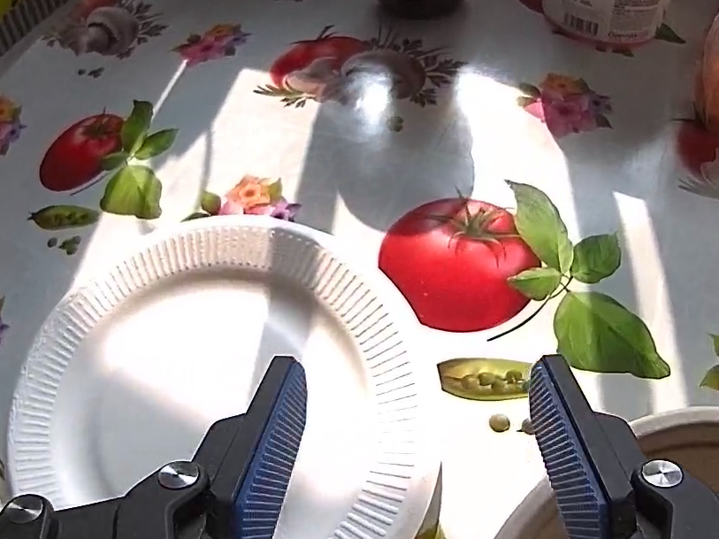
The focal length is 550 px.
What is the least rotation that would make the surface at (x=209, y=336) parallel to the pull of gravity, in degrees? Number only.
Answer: 86
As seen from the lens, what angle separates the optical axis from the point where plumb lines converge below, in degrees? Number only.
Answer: 35
